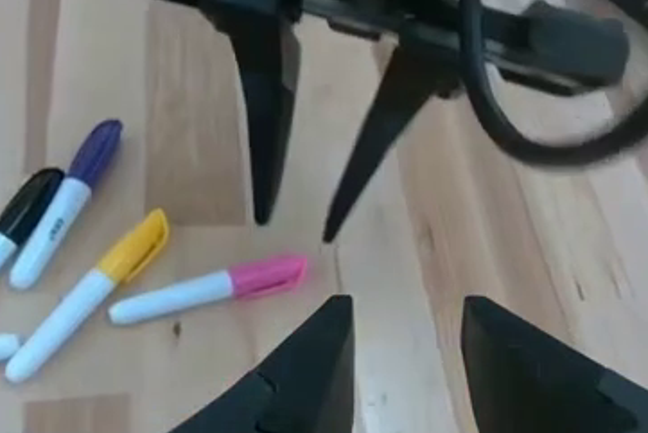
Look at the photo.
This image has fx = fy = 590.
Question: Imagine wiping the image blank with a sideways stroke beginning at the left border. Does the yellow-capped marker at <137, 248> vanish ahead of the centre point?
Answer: yes

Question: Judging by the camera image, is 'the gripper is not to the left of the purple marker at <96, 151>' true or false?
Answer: true

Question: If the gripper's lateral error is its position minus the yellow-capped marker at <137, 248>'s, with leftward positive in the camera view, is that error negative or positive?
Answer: negative

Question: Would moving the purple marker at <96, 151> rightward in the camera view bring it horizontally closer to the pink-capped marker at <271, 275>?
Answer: yes

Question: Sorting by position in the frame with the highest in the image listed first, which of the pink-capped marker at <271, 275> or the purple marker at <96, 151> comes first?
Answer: the purple marker

